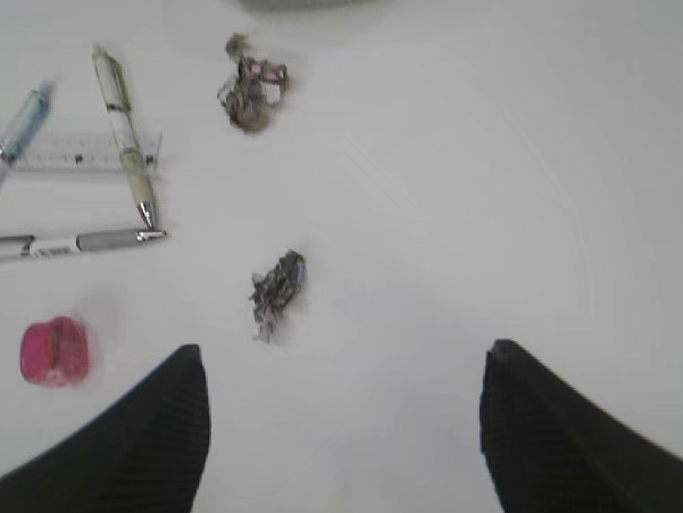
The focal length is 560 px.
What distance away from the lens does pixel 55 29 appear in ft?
1.352

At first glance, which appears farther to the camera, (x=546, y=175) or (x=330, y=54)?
(x=330, y=54)

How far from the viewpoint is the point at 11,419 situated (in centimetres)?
34.7

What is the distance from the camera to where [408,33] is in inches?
13.93

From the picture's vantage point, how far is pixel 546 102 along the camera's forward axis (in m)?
0.325

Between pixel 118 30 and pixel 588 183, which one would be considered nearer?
pixel 588 183

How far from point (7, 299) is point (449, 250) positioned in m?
0.283

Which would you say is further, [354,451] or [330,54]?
[330,54]

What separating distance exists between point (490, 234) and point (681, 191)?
10.2 centimetres

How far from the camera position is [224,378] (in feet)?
1.075

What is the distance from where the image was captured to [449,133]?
333mm

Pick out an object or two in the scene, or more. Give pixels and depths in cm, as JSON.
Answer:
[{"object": "paper scrap", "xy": [277, 292], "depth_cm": 31.8}]

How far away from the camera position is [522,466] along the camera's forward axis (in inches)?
3.86

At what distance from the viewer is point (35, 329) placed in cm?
32.4

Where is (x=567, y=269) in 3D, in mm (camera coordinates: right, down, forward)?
(123, 7, 303)

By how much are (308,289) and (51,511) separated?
265 millimetres

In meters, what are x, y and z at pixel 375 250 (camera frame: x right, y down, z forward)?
(0.020, -0.003, 0.327)

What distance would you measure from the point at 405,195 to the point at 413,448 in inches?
5.59
